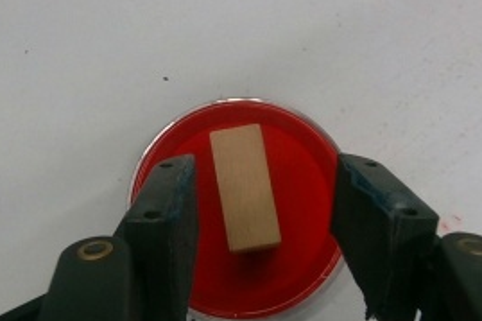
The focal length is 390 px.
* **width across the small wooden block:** 1.6 centimetres
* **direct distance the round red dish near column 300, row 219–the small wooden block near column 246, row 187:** 2.5 centimetres
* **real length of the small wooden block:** 4.0 centimetres
